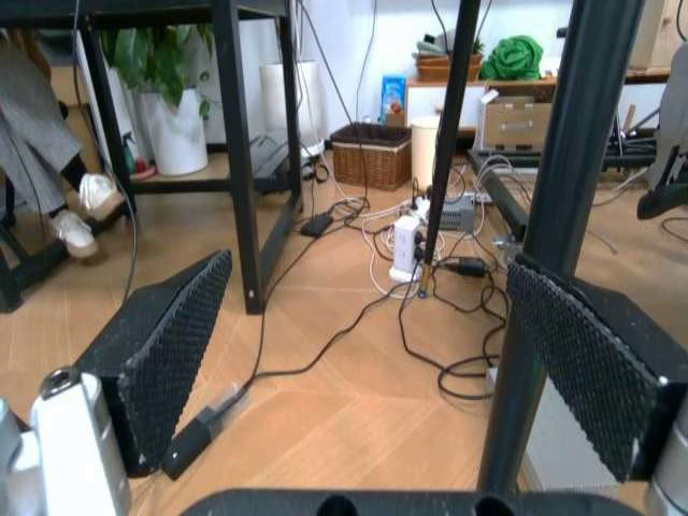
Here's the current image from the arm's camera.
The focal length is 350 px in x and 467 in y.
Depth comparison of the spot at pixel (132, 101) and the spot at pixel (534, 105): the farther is the spot at pixel (132, 101).
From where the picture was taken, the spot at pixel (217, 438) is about 0.75 metres away.
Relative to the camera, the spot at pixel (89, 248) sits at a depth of 1.31 metres.
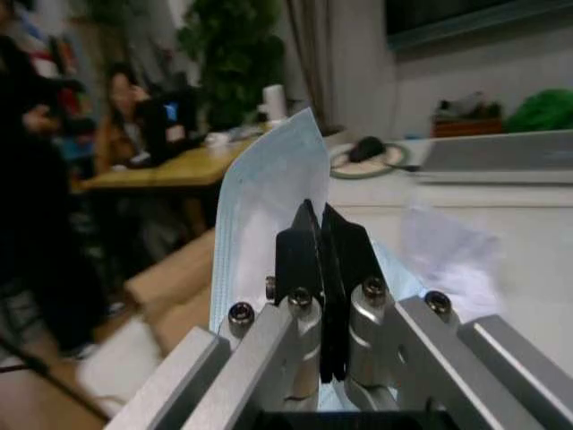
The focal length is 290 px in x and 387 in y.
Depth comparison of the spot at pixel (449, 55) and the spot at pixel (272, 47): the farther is the spot at pixel (272, 47).
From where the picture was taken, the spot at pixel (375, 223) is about 0.49 metres away.
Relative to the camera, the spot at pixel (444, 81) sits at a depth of 2.09 metres.
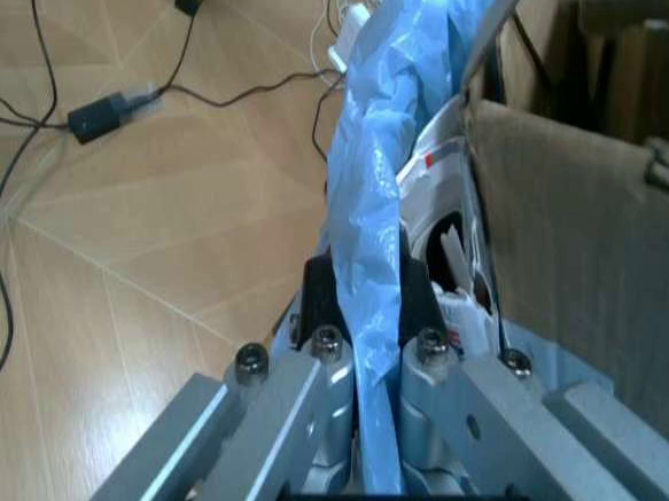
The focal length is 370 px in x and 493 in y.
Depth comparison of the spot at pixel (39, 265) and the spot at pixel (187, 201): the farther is the spot at pixel (187, 201).
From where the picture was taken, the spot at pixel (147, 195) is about 0.83 metres away.
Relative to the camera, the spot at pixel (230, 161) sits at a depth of 0.96 metres.
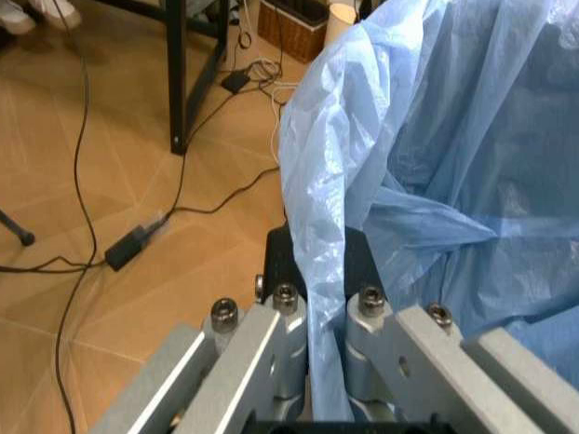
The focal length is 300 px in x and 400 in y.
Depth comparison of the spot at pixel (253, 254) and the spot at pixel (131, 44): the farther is the spot at pixel (131, 44).
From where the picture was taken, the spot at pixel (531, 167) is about 0.16 metres away.
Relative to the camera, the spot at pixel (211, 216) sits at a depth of 1.08 metres.
